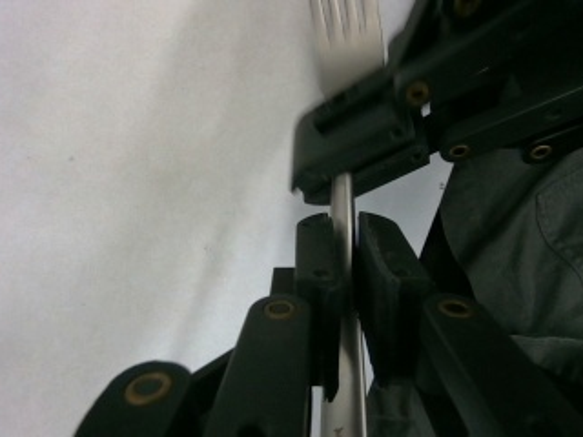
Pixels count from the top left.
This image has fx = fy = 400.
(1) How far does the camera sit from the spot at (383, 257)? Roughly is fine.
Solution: 7 cm
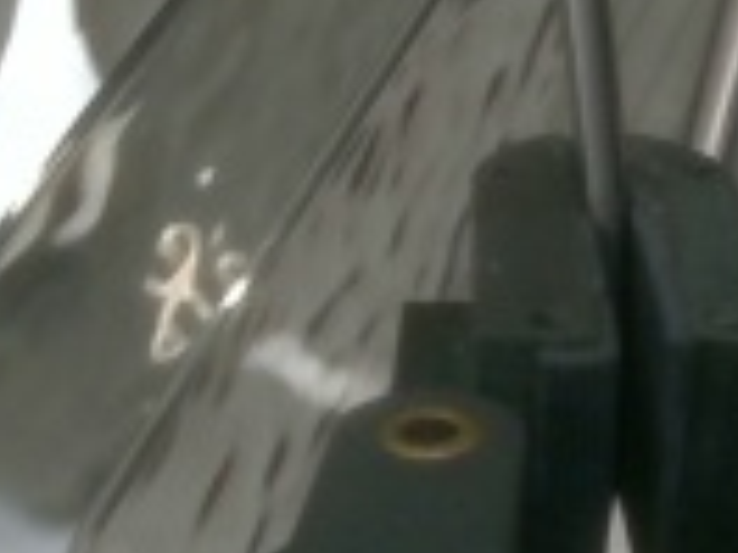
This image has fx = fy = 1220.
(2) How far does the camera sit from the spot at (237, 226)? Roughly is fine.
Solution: 26 cm
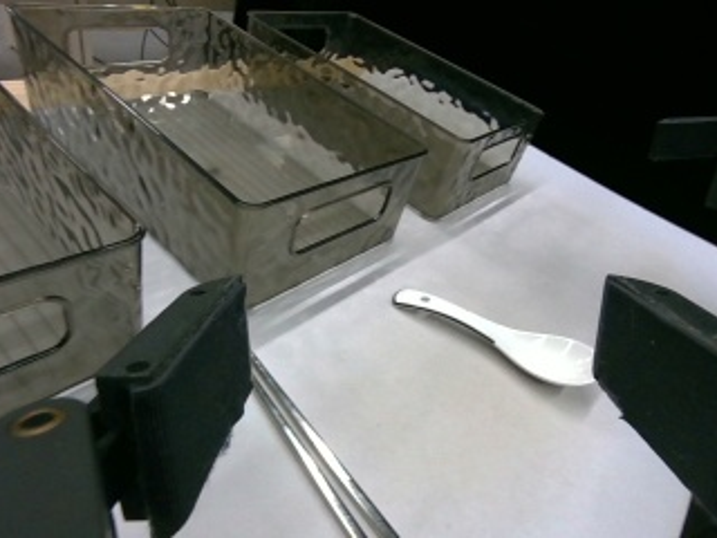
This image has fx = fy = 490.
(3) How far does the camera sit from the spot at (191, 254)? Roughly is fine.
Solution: 28 cm
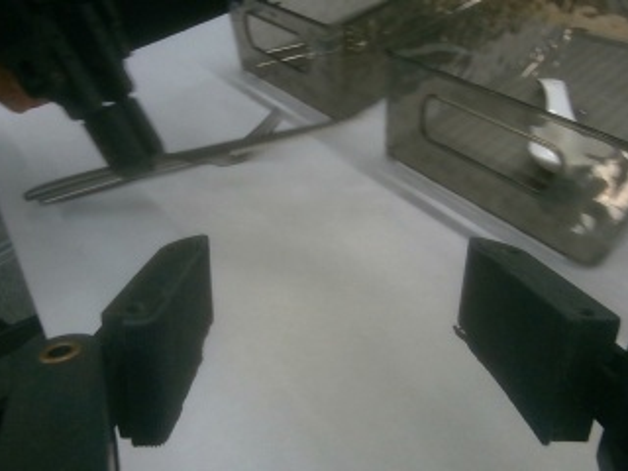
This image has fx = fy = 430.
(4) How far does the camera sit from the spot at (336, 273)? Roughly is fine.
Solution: 24 cm
